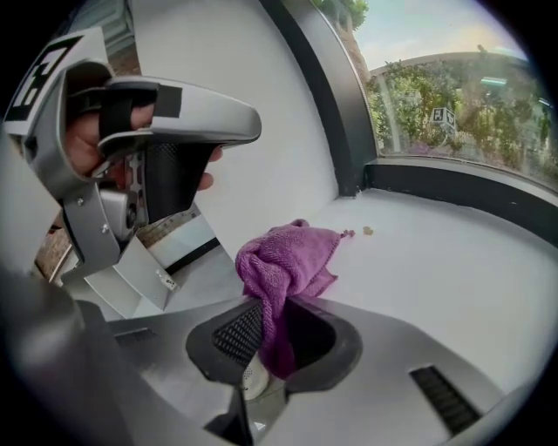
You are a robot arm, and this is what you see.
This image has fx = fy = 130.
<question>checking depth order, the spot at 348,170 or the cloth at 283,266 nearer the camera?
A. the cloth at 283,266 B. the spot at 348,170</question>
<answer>A</answer>
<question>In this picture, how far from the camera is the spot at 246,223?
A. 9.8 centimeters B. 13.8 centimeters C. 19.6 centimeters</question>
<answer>C</answer>
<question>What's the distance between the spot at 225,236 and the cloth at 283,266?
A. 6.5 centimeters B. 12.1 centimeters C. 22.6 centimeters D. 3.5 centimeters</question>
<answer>B</answer>
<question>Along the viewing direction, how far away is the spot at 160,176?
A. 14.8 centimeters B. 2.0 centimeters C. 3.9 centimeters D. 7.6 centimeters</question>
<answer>D</answer>
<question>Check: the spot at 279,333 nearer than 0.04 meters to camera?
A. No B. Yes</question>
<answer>A</answer>
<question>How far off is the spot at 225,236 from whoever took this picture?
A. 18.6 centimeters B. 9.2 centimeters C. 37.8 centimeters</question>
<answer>A</answer>
